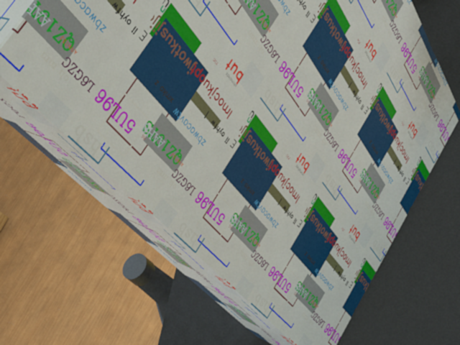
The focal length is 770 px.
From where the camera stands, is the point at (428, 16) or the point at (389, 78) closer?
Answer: point at (389, 78)
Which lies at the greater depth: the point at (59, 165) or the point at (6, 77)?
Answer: point at (59, 165)
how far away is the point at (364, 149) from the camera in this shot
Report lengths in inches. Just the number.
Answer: 17.6
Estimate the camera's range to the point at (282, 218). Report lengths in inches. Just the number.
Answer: 15.9
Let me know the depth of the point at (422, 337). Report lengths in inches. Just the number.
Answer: 17.8
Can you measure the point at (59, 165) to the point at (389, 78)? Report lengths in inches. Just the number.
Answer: 7.9
